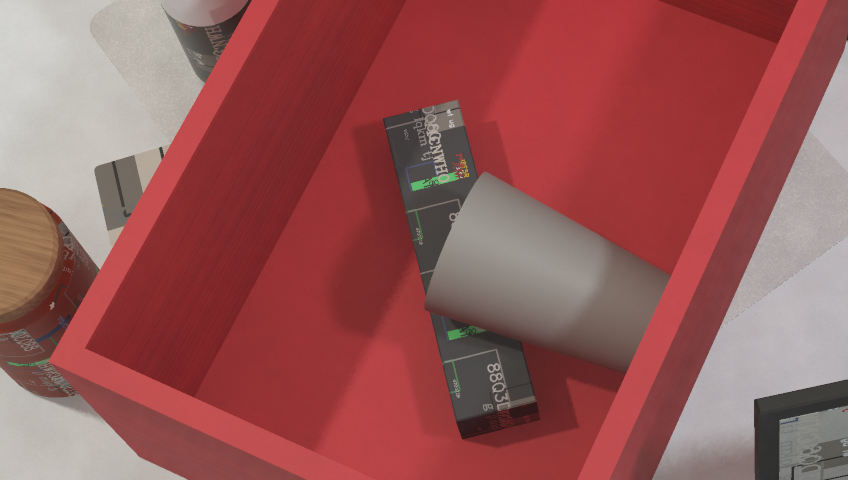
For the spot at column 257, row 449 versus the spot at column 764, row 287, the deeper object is the spot at column 764, row 287.
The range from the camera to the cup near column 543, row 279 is 93.4 cm.
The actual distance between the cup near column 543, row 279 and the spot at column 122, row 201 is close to 28.5 cm.
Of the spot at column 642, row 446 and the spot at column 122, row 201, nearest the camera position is the spot at column 642, row 446.
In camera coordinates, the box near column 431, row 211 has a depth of 102.5 cm.
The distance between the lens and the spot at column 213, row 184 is 94.5 cm.
